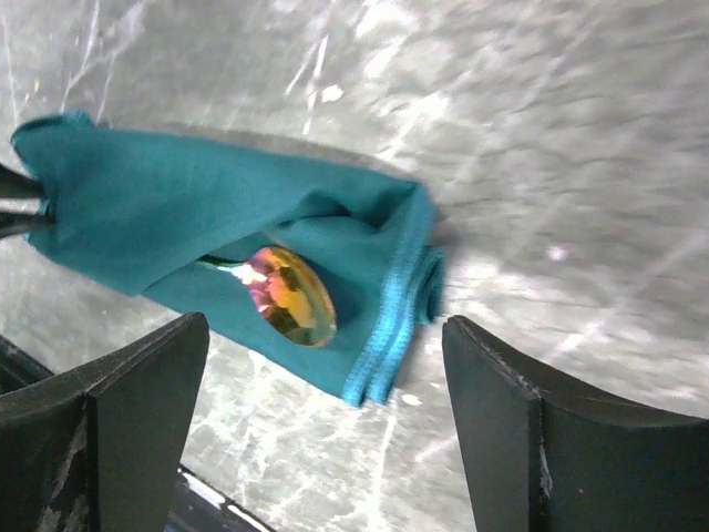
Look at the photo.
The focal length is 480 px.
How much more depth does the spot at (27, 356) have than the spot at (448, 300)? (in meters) 0.171
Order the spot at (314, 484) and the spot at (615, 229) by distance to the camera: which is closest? spot at (615, 229)
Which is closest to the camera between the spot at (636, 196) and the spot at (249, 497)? spot at (636, 196)
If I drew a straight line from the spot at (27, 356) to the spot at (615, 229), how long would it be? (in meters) 0.418
